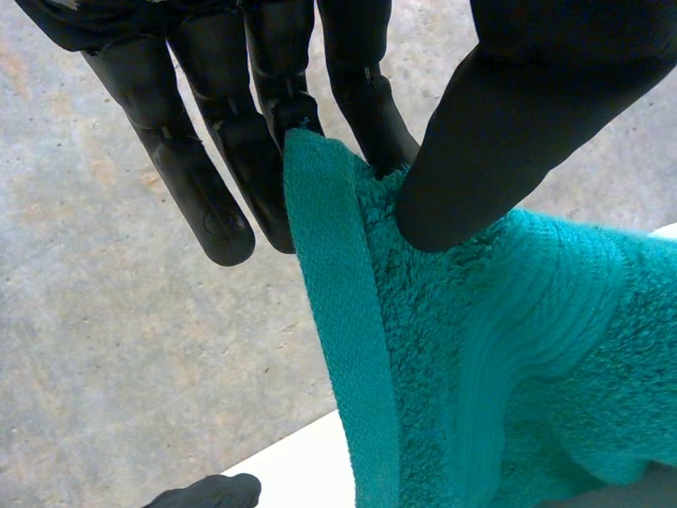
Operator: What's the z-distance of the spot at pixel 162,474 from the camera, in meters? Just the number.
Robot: 0.548
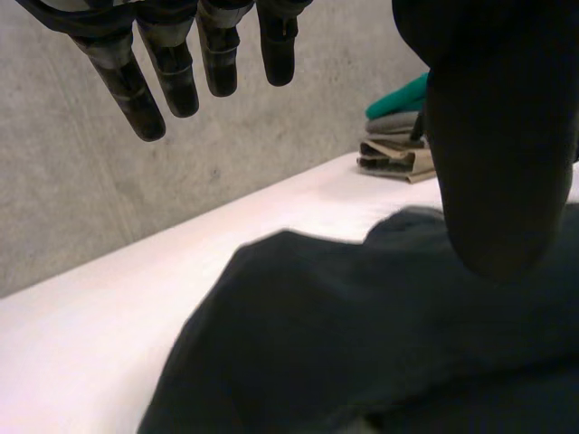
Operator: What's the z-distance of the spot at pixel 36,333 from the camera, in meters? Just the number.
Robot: 0.419
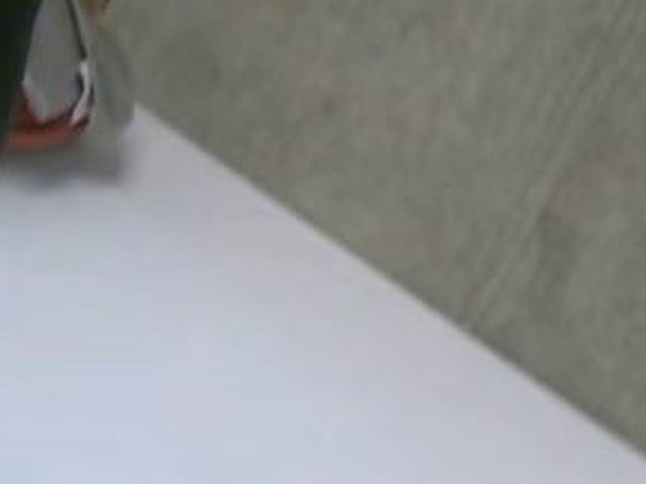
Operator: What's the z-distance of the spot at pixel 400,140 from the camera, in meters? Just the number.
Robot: 0.753
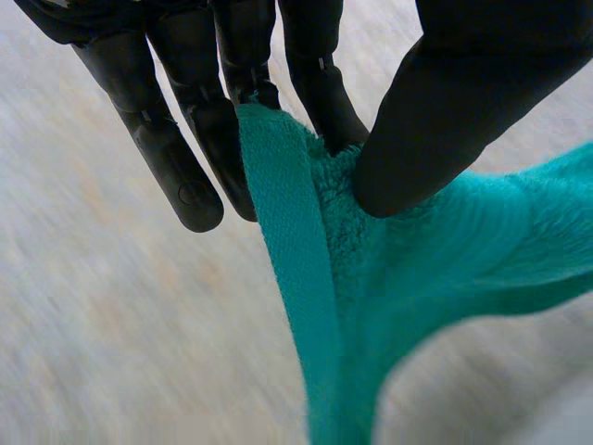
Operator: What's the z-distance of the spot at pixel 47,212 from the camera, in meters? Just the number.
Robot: 0.510
